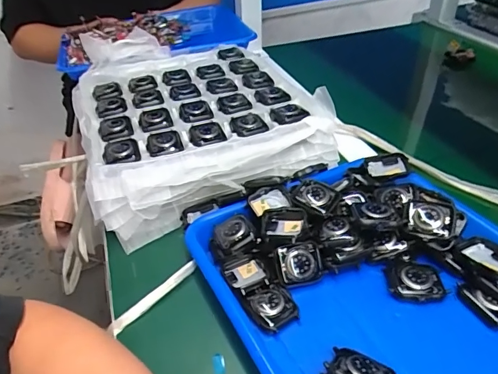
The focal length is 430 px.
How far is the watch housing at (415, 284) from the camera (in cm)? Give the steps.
Endpoints: (386, 278), (444, 286)
Physical span ≈ 5.0 cm
Span in the image = √((444 - 386)² + (286 - 278)²) = 59 px
Distance from the camera = focal length · physical span / span in the image = 430 · 5.0 / 59 = 36.4 cm
